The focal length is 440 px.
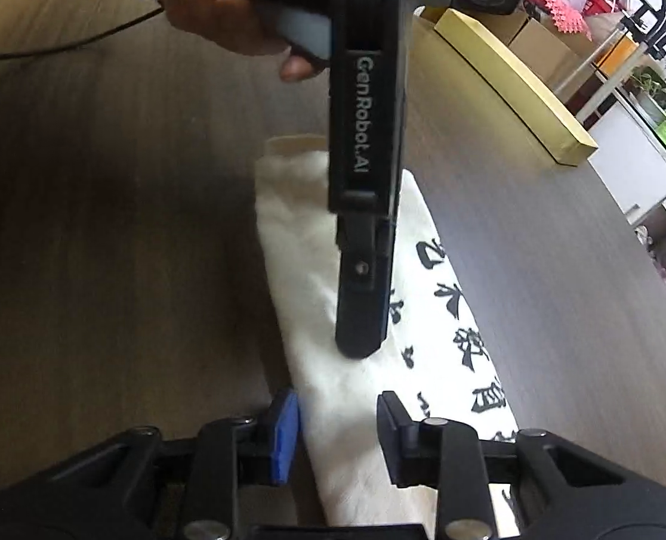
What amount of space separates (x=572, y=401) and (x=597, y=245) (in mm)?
268

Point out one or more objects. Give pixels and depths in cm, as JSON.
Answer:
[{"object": "flat yellowish box", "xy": [517, 79], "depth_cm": 59.0}]

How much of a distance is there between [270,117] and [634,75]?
2.12 metres

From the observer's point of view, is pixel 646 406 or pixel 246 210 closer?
pixel 246 210

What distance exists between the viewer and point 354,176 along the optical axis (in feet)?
0.46

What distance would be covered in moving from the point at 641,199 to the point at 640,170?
12.3cm

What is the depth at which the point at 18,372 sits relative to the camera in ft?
0.49

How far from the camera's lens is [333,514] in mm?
150

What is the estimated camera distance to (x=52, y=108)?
23.0 centimetres

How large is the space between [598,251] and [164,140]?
474 mm

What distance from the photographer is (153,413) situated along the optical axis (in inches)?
6.63

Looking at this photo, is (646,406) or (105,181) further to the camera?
(646,406)

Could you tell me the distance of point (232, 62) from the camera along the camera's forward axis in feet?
1.13

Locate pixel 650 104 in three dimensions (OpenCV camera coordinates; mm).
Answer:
(1386, -756, 1528)

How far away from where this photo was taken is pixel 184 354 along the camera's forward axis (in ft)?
0.62

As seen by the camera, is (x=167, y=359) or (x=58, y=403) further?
(x=167, y=359)

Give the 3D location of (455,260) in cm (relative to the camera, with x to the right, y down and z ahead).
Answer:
(8.8, -0.8, 31.9)

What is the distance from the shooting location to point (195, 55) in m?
0.33
